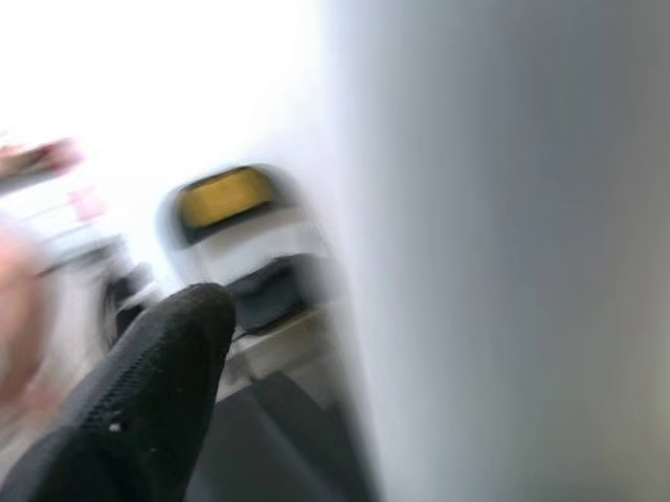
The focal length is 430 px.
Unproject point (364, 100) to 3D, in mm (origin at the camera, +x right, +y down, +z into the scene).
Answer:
(6, -30, 85)

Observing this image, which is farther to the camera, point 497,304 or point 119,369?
point 497,304

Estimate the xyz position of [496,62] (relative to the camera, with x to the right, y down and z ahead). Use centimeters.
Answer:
(2.7, -3.1, 7.0)

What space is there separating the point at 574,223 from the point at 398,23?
0.049m

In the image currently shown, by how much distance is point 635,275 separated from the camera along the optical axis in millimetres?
81

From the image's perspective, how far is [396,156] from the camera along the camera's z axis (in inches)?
3.35

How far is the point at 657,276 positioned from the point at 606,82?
0.040 meters

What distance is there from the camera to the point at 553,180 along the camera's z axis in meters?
0.075

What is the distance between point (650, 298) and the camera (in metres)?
0.083

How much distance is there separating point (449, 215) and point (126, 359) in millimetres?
63

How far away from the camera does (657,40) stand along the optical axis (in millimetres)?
65

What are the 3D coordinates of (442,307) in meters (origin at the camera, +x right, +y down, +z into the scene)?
(0.024, 0.013, 0.092)

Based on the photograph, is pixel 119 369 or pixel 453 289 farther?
pixel 453 289

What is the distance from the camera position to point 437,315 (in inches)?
3.69

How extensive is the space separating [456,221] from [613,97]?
3.2 cm

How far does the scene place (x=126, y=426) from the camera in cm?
6.0

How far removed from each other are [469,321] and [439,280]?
11mm

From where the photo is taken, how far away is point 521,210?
78 mm

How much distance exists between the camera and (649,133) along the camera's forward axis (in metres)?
0.072
